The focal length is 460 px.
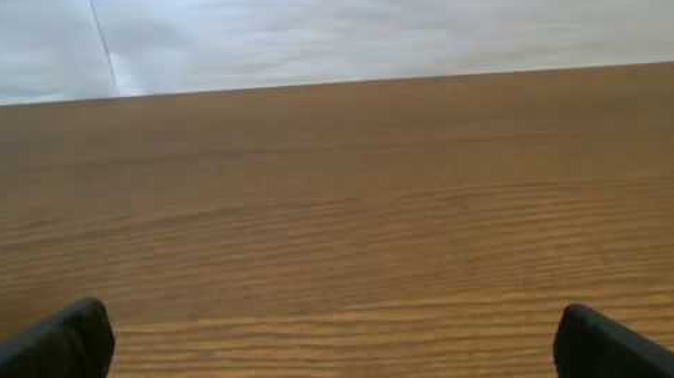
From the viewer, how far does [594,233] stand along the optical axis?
1.184ft

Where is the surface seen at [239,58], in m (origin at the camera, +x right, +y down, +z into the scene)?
(-0.126, -0.170, 0.593)

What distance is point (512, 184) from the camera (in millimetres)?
418

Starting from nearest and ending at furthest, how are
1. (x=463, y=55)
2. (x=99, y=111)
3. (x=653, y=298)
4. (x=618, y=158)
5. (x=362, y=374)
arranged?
1. (x=362, y=374)
2. (x=653, y=298)
3. (x=618, y=158)
4. (x=99, y=111)
5. (x=463, y=55)

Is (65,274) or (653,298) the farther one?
(65,274)

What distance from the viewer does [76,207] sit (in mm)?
413

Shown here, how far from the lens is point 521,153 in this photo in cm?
46.2

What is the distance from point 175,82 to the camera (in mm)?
605

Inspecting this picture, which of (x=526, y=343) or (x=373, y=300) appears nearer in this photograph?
(x=526, y=343)

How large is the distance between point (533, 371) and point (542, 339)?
1.02 inches

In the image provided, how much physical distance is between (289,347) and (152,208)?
0.199 meters

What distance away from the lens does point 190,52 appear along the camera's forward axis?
23.00 inches

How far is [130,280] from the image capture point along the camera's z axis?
0.336 metres

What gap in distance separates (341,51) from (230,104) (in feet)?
0.525

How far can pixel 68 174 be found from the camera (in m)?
0.457

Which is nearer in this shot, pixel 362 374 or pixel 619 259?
pixel 362 374

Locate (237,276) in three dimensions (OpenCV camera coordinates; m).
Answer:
(-0.073, 0.064, 0.336)

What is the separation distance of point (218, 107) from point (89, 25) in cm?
18.4

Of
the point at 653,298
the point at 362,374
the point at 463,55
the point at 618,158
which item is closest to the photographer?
the point at 362,374

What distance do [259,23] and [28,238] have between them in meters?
0.352

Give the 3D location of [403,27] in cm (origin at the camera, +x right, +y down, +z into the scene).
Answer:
(8.5, -20.7, 58.9)

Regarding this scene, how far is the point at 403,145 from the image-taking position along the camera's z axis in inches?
19.02

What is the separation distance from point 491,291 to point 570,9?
0.455 meters
